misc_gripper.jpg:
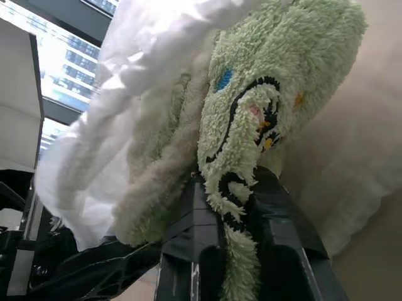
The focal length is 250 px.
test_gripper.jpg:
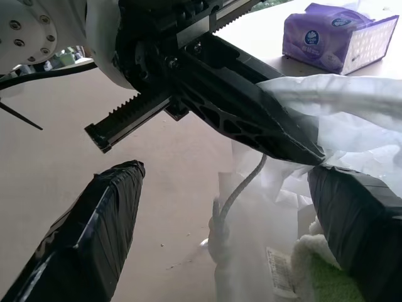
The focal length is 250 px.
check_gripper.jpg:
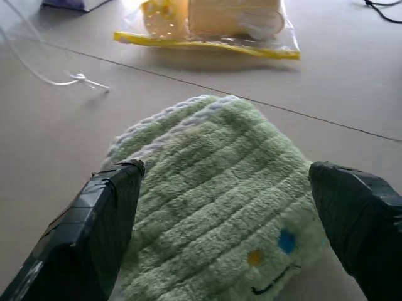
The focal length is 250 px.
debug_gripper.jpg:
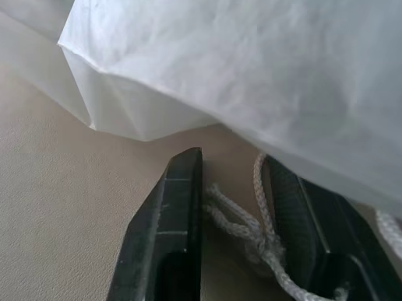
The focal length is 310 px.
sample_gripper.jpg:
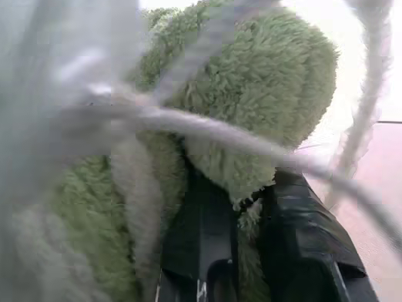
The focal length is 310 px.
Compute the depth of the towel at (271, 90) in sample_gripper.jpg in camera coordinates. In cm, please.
6.3 cm.

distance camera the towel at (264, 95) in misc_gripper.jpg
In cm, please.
6.5 cm.

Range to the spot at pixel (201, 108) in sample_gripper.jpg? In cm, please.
6.8 cm.

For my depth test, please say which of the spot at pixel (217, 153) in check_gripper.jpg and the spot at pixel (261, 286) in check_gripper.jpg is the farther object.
The spot at pixel (217, 153) in check_gripper.jpg.

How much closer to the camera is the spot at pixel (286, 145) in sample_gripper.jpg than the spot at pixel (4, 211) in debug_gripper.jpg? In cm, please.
3.4 cm.

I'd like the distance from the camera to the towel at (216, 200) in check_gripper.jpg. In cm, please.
13.0 cm.

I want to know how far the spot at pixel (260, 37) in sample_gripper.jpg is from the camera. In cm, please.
6.5 cm.

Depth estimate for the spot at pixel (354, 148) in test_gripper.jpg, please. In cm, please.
8.9 cm.

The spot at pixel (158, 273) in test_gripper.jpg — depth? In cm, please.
17.9 cm.

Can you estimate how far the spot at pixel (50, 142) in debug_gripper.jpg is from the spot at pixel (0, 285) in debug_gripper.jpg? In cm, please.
5.1 cm.

